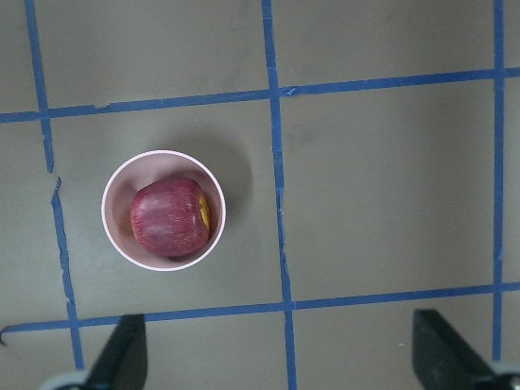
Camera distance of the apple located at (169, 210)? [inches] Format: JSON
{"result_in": 16.1}
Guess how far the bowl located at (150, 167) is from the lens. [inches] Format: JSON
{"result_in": 18.2}
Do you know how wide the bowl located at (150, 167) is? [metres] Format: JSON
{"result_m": 0.119}
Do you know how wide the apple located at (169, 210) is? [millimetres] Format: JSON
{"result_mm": 72}
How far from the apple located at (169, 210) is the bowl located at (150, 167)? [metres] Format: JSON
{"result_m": 0.073}
